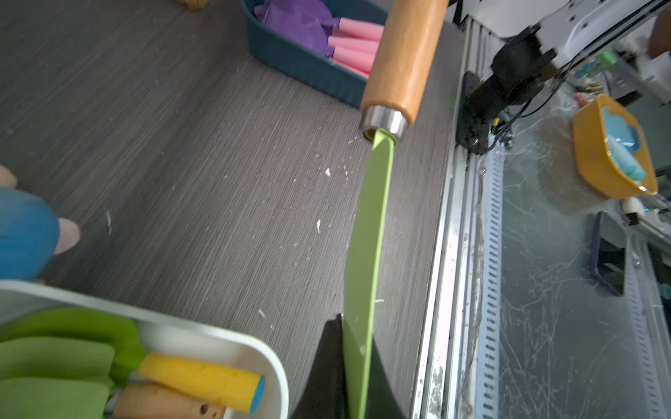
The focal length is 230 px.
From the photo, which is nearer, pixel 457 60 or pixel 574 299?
pixel 574 299

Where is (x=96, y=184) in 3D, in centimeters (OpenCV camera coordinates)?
(-24.7, -1.6, 23.6)

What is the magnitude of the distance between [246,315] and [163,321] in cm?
8.6

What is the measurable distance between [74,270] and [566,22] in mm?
634

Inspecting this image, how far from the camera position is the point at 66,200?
8.83 inches

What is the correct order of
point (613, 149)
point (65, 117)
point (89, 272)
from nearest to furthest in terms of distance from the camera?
point (89, 272)
point (65, 117)
point (613, 149)

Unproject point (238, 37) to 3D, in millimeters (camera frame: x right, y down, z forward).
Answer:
(-154, -230, 350)

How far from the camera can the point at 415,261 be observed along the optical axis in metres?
0.34

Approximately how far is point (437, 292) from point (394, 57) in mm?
322

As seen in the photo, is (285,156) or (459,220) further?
(459,220)

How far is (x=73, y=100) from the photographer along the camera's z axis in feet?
0.83

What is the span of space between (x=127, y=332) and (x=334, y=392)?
0.22 m

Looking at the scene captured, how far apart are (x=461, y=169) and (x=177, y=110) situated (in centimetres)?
44.5

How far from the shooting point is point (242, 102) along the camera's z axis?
319 millimetres

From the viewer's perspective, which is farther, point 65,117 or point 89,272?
point 65,117

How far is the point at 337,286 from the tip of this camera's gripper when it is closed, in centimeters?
19.7

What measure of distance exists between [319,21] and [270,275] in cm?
35.5

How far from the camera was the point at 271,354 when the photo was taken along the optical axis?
0.19 meters

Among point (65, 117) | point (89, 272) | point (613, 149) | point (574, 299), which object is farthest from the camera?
point (613, 149)

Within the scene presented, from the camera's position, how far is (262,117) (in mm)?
323

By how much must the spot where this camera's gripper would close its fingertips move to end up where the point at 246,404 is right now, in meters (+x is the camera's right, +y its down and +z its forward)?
(-0.073, 0.097, 0.086)

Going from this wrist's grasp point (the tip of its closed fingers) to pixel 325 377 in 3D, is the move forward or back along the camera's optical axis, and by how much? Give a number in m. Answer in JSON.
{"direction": "back", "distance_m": 0.030}

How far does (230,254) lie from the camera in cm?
25.8

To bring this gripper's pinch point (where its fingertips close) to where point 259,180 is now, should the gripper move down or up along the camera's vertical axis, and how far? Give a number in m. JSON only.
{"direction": "up", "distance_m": 0.075}

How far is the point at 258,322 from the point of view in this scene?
248 millimetres

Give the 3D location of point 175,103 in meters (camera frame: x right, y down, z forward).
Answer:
(-0.205, -0.113, 0.288)

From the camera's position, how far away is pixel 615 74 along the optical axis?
0.83 metres
